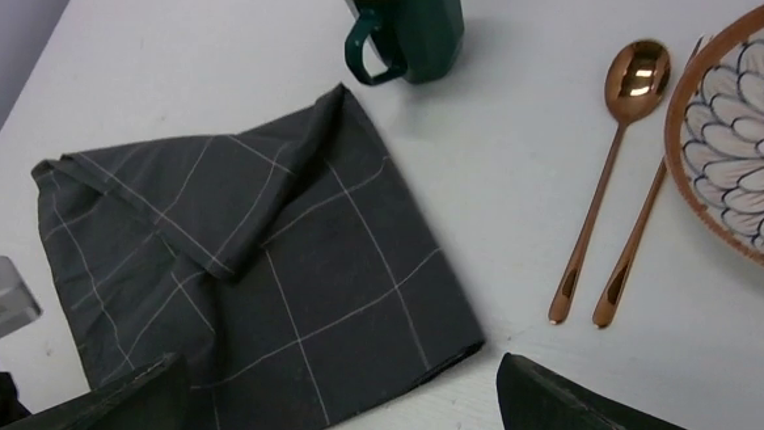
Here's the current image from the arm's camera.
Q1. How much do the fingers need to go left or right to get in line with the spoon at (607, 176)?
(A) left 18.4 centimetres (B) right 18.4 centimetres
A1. B

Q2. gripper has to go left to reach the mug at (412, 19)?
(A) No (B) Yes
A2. A

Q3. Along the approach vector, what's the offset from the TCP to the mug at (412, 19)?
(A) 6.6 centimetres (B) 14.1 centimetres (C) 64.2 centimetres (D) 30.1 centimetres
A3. D

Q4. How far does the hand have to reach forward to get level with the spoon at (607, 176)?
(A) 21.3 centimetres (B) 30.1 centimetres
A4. A

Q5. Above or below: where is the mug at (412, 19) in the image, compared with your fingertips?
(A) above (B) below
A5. A

